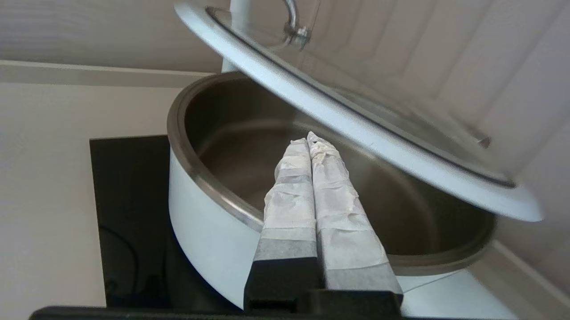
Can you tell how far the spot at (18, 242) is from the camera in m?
0.240 metres
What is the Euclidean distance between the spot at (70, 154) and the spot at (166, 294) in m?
0.226 metres
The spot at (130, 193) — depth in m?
0.313 metres
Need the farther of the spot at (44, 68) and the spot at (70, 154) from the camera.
the spot at (44, 68)
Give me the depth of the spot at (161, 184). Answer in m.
0.334 metres
